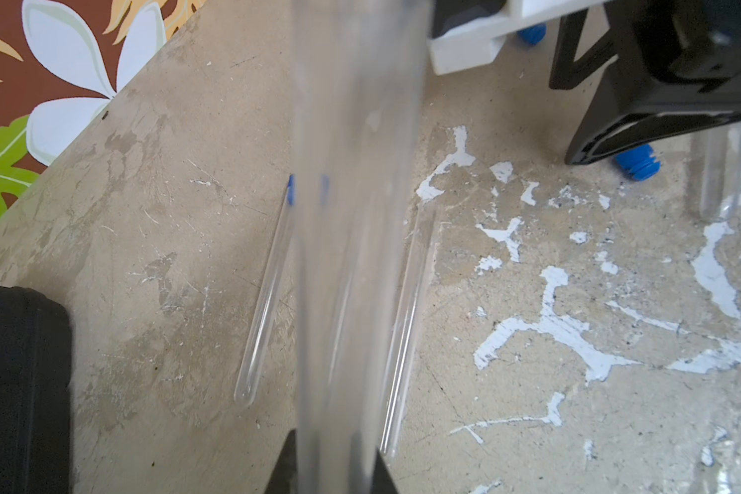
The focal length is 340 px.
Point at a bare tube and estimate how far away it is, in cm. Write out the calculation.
Position in the image: (252, 365)
Opposite edges: (242, 405), (292, 192)
Size in the image = √((292 - 242)² + (405 - 192)²) = 219 px
Physical size ≈ 15.1 cm
Depth = focal length · physical size / size in the image = 340 · 15.1 / 219 = 23.4 cm
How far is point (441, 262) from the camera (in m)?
0.217
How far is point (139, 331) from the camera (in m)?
0.272
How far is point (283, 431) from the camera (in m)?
0.210
